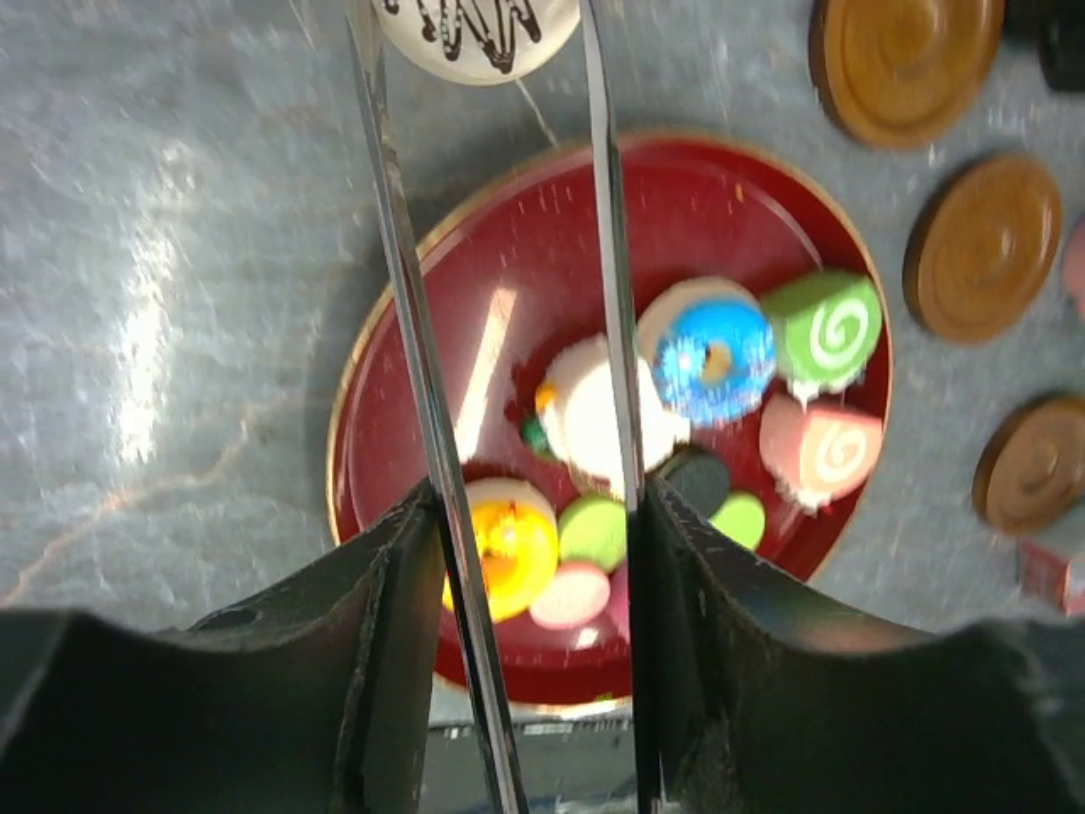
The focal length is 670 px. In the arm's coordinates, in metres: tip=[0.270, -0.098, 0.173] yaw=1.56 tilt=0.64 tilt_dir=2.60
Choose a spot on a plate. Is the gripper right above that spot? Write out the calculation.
Plate: at (511, 263)
Where the gripper would land: (419, 343)
Gap right in the image ≈ 0.042 m
Gap up in the image ≈ 0.033 m
Image right, in the arm's axes = (cos(yaw), sin(yaw)) = (cos(1.56), sin(1.56)) = (0.011, 1.000)
Image up, in the arm's axes = (-sin(yaw), cos(yaw)) = (-1.000, 0.011)
Move = gap right * image right + gap up * image up = 0.042 * (0.011, 1.000) + 0.033 * (-1.000, 0.011) = (-0.033, 0.042) m
New position = tip + move = (0.270, -0.098) + (-0.033, 0.042) = (0.237, -0.056) m
Length of the move = sqrt((-0.033)^2 + 0.042^2) = 0.053 m
Lined up (within 0.02 m)? 0.053 >= 0.02, so no
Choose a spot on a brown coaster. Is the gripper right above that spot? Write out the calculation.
Brown coaster: at (985, 238)
Where the gripper would land: (419, 343)
Gap right in the image ≈ 0.327 m
Gap up in the image ≈ 0.039 m
Image right, in the arm's axes = (cos(yaw), sin(yaw)) = (cos(1.56), sin(1.56)) = (0.011, 1.000)
Image up, in the arm's axes = (-sin(yaw), cos(yaw)) = (-1.000, 0.011)
Move = gap right * image right + gap up * image up = 0.327 * (0.011, 1.000) + 0.039 * (-1.000, 0.011) = (-0.035, 0.327) m
New position = tip + move = (0.270, -0.098) + (-0.035, 0.327) = (0.235, 0.229) m
Length of the move = sqrt((-0.035)^2 + 0.327^2) = 0.329 m
Lined up (within 0.02 m)? 0.329 >= 0.02, so no
